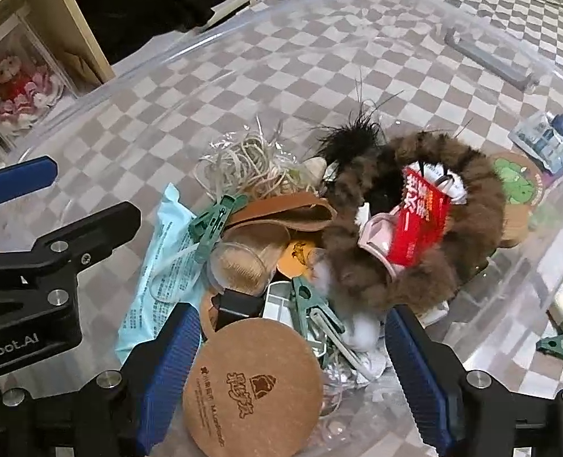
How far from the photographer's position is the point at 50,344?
0.301ft

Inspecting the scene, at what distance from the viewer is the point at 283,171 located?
0.981 ft

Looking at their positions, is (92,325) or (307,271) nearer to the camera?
(307,271)

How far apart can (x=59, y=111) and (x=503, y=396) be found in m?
0.66

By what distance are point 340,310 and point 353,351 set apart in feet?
0.10

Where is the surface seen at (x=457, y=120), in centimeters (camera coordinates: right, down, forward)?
(24.0, -14.7, 41.9)

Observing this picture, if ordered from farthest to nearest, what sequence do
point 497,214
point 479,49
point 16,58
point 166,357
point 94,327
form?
1. point 16,58
2. point 94,327
3. point 479,49
4. point 497,214
5. point 166,357

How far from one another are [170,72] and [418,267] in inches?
8.45

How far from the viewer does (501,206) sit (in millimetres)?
205

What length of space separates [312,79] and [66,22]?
39.2cm

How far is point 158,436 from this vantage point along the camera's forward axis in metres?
0.07

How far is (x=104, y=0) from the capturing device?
18.43 inches

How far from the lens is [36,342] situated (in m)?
0.09

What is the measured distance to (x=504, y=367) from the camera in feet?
0.83

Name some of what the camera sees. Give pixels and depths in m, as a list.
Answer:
- coaster (253, 395): 0.188 m
- small black tray (241, 304): 0.233 m

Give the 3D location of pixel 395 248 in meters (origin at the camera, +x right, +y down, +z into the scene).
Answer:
(0.071, 0.013, 0.211)

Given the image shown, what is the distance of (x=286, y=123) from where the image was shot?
44.5 centimetres

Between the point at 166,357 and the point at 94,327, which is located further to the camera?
the point at 94,327
